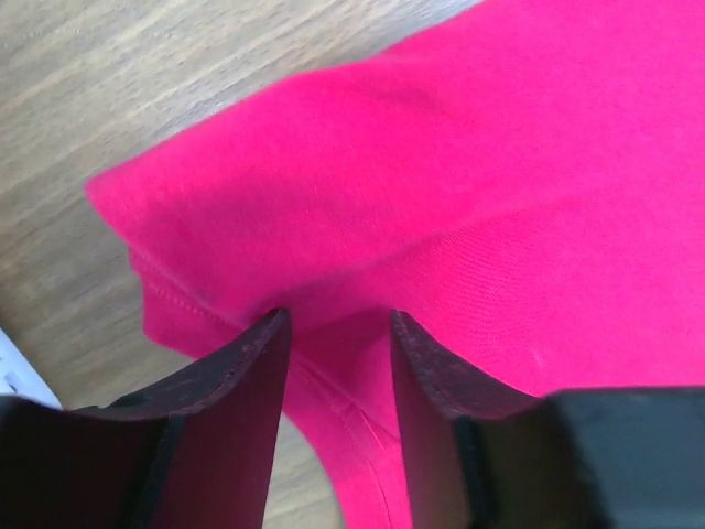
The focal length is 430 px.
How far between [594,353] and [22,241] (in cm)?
20.8

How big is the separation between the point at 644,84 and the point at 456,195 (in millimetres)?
71

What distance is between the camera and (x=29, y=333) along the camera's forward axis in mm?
150

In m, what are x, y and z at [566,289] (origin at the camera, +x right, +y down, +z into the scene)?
(0.078, 0.007, 0.159)

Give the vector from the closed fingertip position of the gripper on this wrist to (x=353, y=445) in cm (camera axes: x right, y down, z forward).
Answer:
(0.5, 5.3, 2.0)

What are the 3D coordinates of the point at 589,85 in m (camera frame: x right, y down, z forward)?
(0.076, -0.060, 0.138)

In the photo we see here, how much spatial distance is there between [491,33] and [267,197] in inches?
3.39

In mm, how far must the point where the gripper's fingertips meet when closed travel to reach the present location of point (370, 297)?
14

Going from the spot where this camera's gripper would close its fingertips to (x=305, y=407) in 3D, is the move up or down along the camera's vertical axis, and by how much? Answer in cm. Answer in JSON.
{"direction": "down", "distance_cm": 3.6}

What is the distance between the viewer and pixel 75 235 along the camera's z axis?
0.142 metres

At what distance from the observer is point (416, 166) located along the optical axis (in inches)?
5.47

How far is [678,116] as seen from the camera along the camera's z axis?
14.2 cm

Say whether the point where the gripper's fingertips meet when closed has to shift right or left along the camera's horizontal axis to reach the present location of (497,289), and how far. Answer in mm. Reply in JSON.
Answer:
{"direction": "right", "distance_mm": 57}

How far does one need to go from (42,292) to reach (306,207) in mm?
96

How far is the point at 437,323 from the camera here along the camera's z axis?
0.517ft

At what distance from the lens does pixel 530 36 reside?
0.132 m

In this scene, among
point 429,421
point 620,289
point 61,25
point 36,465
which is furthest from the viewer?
point 620,289

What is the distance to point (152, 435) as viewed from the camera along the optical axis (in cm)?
5.0

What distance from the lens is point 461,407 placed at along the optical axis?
0.067 metres

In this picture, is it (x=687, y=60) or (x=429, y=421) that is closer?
(x=429, y=421)

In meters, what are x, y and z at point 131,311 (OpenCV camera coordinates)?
(-0.079, 0.014, 0.151)

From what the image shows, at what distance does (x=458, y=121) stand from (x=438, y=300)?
0.061m

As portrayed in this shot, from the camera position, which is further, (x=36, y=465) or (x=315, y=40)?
(x=315, y=40)

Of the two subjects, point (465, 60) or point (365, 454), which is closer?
point (465, 60)

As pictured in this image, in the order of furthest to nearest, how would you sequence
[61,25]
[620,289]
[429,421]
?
1. [620,289]
2. [61,25]
3. [429,421]

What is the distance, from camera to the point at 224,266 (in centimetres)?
14.3

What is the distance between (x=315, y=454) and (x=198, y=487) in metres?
0.118
